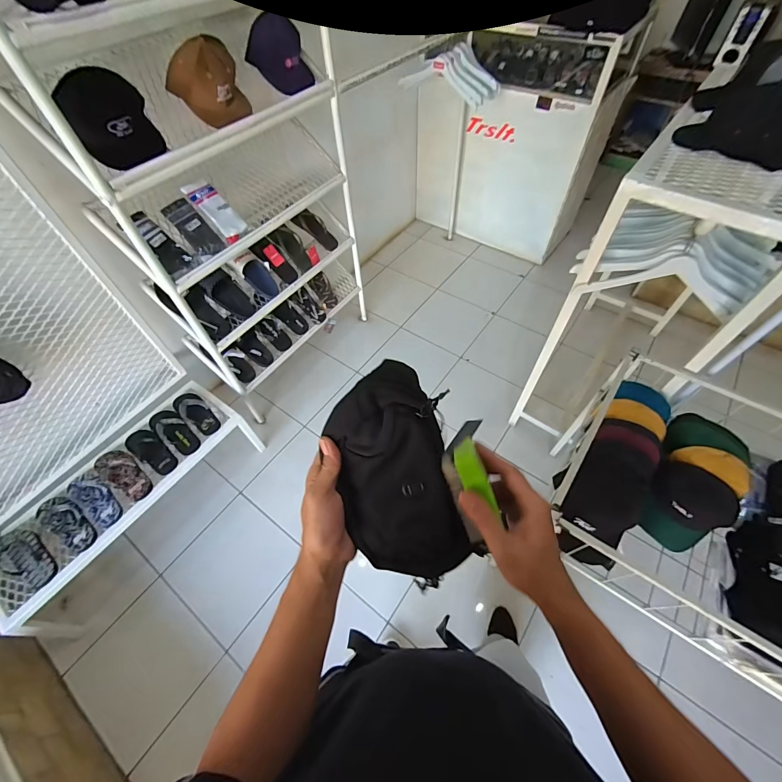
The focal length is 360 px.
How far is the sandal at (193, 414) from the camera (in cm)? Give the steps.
Opposite edges: (179, 395), (216, 431)
Actual size ≈ 20.6 cm
Size in the image = sqrt((216 - 179)^2 + (431 - 395)^2) = 52 px
Depth = focal length * actual size / size in the image = 360 * 20.6 / 52 = 142.6 cm
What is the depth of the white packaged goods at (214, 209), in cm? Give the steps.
Opposite edges: (188, 185), (239, 239)
Actual size ≈ 24.4 cm
Size in the image = sqrt((239 - 188)^2 + (239 - 185)^2) = 74 px
Depth = focal length * actual size / size in the image = 360 * 24.4 / 74 = 118.7 cm
